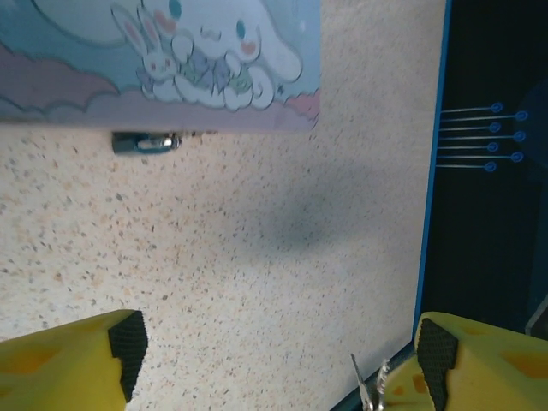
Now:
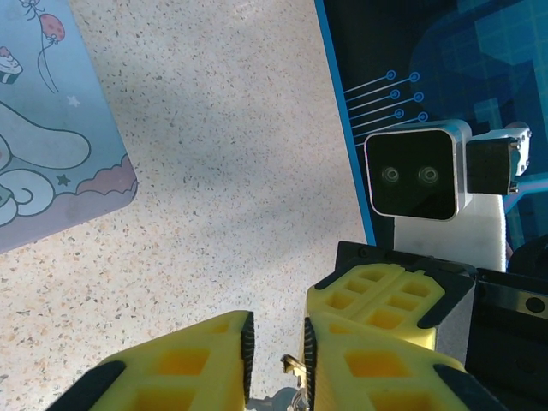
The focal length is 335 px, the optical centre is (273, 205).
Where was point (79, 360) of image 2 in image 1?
[200, 259]
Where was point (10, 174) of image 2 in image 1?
[255, 67]
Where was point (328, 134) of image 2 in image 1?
[419, 145]
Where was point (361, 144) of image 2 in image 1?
[442, 166]
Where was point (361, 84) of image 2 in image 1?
[463, 108]
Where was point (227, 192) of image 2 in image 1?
[335, 163]
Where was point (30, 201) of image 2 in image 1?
[259, 96]
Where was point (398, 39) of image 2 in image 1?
[517, 74]
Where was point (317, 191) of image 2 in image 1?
[397, 194]
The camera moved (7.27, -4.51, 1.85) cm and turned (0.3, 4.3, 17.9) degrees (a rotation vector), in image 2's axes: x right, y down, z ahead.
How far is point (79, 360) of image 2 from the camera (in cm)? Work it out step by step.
In image 1: (200, 259)
Lens distortion: small
Without the rotation = (200, 259) rotated by (-0.3, -4.3, -17.9) degrees = (194, 286)
Disparity in x = 194 - 79 = 115 px
Pixels from centre = 194 - 273 = -79 px
Depth = (focal length * move right - pixels from centre * move ahead) / disparity = (335 * 7.27 - (-79) * 1.85) / 115 = (2435.45 - (-146.15)) / 115 = 2581.6 / 115 = 22.4 cm
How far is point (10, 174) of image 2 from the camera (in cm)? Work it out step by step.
In image 1: (255, 67)
Lens distortion: small
Without the rotation = (255, 67) rotated by (-0.3, -4.3, -17.9) degrees = (188, 84)
Disparity in x = 188 - 10 = 178 px
Pixels from centre = 188 - 273 = -85 px
Depth = (focal length * move right - pixels from centre * move ahead) / disparity = (335 * 7.27 - (-85) * 1.85) / 178 = (2435.45 - (-157.25)) / 178 = 2592.7 / 178 = 14.6 cm
